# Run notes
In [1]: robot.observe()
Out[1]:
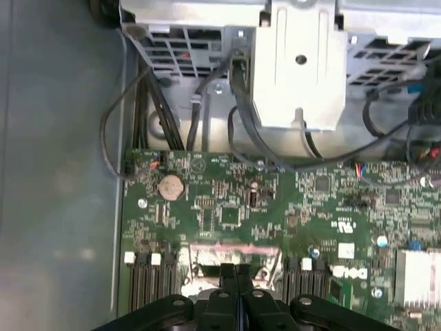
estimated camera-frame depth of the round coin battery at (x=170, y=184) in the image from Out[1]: 0.22 meters
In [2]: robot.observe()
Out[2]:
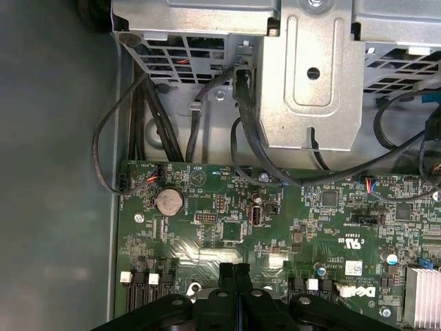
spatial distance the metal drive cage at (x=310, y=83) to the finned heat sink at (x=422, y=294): 0.19 meters
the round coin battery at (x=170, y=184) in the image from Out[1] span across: 0.02 meters
